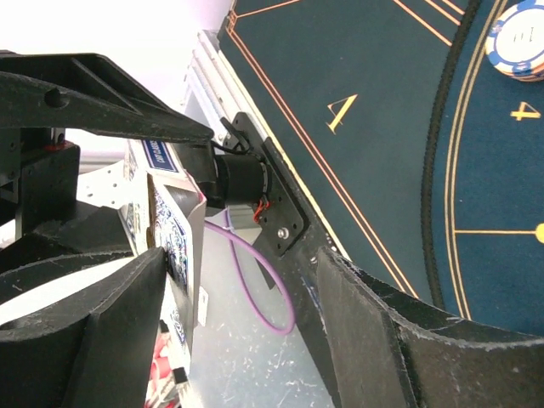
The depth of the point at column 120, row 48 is 0.564 meters.
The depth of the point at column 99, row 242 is 0.199 meters.
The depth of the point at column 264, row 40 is 0.466 meters.
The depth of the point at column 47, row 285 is 0.198 meters.
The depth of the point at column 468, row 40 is 0.268 meters.
